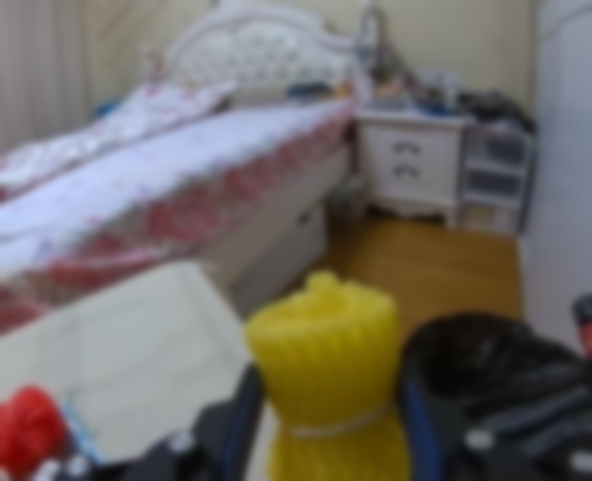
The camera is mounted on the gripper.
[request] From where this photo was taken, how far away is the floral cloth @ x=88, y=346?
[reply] about 11.6 inches
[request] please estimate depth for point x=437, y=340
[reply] about 13.0 inches
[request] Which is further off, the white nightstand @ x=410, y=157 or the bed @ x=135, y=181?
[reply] the white nightstand
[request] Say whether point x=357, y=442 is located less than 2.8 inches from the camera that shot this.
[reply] no
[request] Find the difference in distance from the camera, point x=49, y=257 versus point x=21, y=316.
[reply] about 4.2 inches
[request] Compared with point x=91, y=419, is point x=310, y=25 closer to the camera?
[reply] no
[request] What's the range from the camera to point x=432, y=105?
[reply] about 65.3 inches
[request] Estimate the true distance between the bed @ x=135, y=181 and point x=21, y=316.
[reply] about 19.1 inches
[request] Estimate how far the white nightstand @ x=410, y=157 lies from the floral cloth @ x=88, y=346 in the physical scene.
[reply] about 63.7 inches
